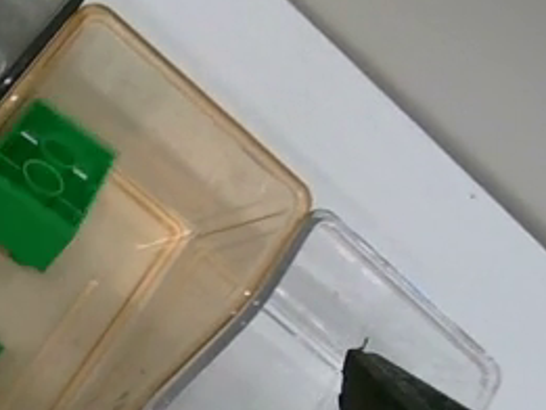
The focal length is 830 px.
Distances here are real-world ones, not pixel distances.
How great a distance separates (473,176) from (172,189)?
0.145m

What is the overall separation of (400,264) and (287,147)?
64 millimetres

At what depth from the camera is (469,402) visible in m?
0.329

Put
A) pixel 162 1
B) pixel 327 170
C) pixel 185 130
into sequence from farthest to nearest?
pixel 327 170
pixel 162 1
pixel 185 130

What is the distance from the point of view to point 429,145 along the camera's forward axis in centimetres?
33.9

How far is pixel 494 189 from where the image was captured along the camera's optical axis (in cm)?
35.3

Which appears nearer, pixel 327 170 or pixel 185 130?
pixel 185 130

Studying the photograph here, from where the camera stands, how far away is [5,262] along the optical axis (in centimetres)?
24.6

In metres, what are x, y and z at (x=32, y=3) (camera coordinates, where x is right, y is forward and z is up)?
(-0.064, 0.216, 0.054)

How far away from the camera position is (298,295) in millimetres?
295

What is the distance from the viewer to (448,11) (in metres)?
0.290

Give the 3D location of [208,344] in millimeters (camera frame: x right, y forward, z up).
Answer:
(-17, 213, -36)

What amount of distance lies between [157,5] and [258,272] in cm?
11.7

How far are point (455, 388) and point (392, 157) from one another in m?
0.092

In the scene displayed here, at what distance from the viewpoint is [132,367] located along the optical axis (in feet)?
0.811

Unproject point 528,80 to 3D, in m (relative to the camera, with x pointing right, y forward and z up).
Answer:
(0.085, 0.298, 0.041)

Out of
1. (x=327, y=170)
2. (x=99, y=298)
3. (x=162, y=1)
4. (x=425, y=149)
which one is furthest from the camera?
(x=425, y=149)

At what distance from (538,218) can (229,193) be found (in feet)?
0.538

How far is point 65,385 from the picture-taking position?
0.815 ft

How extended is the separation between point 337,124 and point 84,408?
5.62 inches

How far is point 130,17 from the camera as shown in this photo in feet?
0.928

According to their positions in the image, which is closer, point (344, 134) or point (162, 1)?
point (162, 1)

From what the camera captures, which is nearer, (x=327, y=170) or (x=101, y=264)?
(x=101, y=264)
